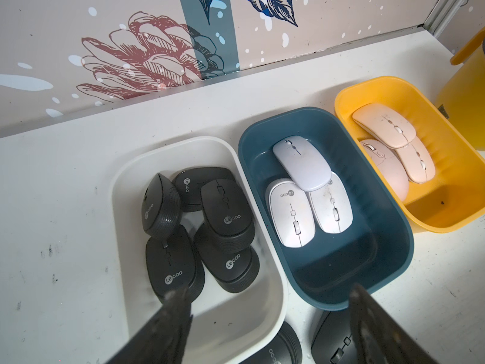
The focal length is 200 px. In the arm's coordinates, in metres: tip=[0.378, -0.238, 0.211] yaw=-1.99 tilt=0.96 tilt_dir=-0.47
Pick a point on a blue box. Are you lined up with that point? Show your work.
Blue box: at (388, 220)
Where the gripper would land, going straight down: (258, 294)
Error right in the image: about 0.172 m
Error up in the image: about 0.082 m
Image right, in the arm's axes = (cos(yaw), sin(yaw)) = (cos(-1.99), sin(-1.99)) = (-0.407, -0.913)
Image up, in the arm's axes = (-sin(yaw), cos(yaw)) = (0.913, -0.407)
Move = error right * image right + error up * image up = 0.172 * (-0.407, -0.913) + 0.082 * (0.913, -0.407) = (0.005, -0.190) m
New position = tip + move = (0.378, -0.238) + (0.005, -0.190) = (0.383, -0.428) m
Distance to move = sqrt(0.005^2 + (-0.190)^2) = 0.190 m
Lined up (within 0.02 m)? 0.190 >= 0.02, so no
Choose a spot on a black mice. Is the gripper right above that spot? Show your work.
Black mice: at (225, 220)
Where the gripper would land, going straight down: (258, 294)
Error right in the image: about -0.042 m
Error up in the image: about 0.073 m
Image right, in the arm's axes = (cos(yaw), sin(yaw)) = (cos(-1.99), sin(-1.99)) = (-0.407, -0.913)
Image up, in the arm's axes = (-sin(yaw), cos(yaw)) = (0.913, -0.407)
Move = error right * image right + error up * image up = -0.042 * (-0.407, -0.913) + 0.073 * (0.913, -0.407) = (0.084, 0.009) m
New position = tip + move = (0.378, -0.238) + (0.084, 0.009) = (0.462, -0.229) m
Distance to move = sqrt(0.084^2 + 0.009^2) = 0.084 m
Lined up (within 0.02 m)? 0.084 >= 0.02, so no
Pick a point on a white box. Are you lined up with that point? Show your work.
White box: at (118, 189)
Where the gripper would land, going straight down: (258, 294)
Error right in the image: about -0.181 m
Error up in the image: about 0.109 m
Image right, in the arm's axes = (cos(yaw), sin(yaw)) = (cos(-1.99), sin(-1.99)) = (-0.407, -0.913)
Image up, in the arm's axes = (-sin(yaw), cos(yaw)) = (0.913, -0.407)
Move = error right * image right + error up * image up = -0.181 * (-0.407, -0.913) + 0.109 * (0.913, -0.407) = (0.173, 0.121) m
New position = tip + move = (0.378, -0.238) + (0.173, 0.121) = (0.551, -0.117) m
Distance to move = sqrt(0.173^2 + 0.121^2) = 0.211 m
Lined up (within 0.02 m)? 0.211 >= 0.02, so no
